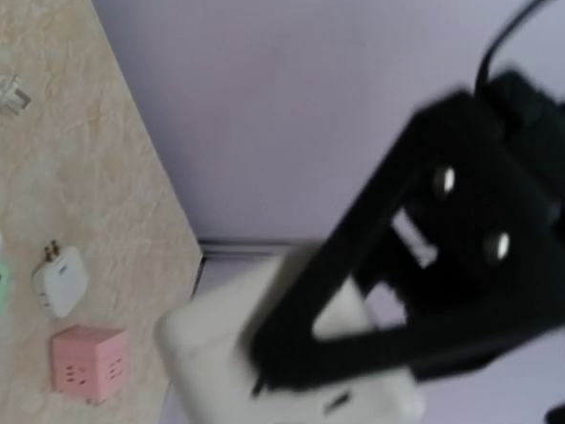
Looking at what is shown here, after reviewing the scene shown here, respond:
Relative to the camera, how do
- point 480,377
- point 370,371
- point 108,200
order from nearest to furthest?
point 370,371 < point 108,200 < point 480,377

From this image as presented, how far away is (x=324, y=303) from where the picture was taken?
12.4 cm

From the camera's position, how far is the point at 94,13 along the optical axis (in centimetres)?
53.1

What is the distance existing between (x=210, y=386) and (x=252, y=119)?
609 millimetres

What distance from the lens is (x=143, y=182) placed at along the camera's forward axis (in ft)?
2.188

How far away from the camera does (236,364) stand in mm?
123

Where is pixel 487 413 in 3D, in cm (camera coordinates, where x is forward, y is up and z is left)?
(68.3, -30.7, -31.3)

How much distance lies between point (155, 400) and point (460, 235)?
673mm

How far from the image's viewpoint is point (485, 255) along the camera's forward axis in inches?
4.81

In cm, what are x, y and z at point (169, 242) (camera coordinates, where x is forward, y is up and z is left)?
(75.5, -4.7, 17.7)

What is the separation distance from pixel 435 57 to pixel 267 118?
249 millimetres

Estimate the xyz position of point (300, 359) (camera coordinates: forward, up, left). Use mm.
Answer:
(118, -36, -5)

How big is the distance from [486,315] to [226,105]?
611 millimetres

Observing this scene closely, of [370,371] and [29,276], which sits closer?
[370,371]

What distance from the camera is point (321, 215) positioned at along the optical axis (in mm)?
856

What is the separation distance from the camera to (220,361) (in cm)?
12.3

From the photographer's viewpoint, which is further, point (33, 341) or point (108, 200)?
point (108, 200)

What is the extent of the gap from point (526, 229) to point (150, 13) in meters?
0.576

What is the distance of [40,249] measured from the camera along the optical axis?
44.7 centimetres

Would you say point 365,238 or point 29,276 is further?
point 29,276

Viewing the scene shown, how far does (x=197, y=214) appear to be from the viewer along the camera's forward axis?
2.915 feet

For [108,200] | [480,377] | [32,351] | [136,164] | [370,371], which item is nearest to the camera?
[370,371]

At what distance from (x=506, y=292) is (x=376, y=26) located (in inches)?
20.22
